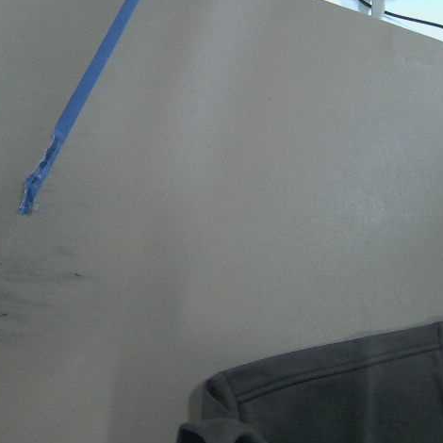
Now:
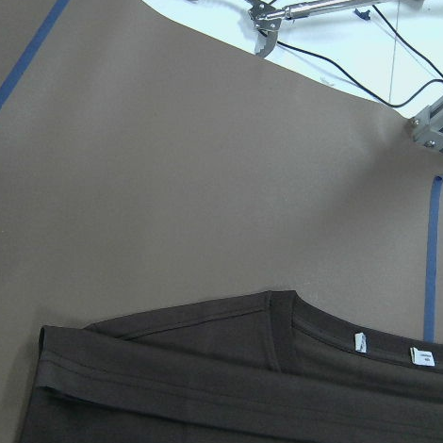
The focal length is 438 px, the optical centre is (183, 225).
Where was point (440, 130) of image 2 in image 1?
out of view
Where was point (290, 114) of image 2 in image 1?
[435, 90]
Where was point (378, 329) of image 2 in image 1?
out of view
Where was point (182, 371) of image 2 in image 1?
[341, 435]
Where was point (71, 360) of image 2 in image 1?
[198, 423]
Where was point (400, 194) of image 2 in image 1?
out of view
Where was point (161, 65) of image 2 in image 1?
[271, 38]
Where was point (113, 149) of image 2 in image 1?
[224, 143]
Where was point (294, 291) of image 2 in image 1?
out of view
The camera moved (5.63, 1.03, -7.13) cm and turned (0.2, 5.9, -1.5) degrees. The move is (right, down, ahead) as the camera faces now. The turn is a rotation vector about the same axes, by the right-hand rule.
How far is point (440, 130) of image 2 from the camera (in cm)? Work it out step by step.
In image 1: out of view, so can't triangulate
Depth by eye ≈ 42.3 cm
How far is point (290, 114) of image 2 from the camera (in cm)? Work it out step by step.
In image 1: (435, 90)
Lens distortion: small
Corrected for the turn = (435, 90) rotated by (-0.2, -5.9, 1.5) degrees = (381, 104)
Disparity in x = 381 - 290 = 91 px
Pixels from centre = 381 - 183 = 198 px
Depth = (focal length * move right - pixels from centre * move ahead) / disparity = (438 * 5.63 - 198 * (-7.13)) / 91 = (2465.94 - (-1411.74)) / 91 = 3877.68 / 91 = 42.6 cm
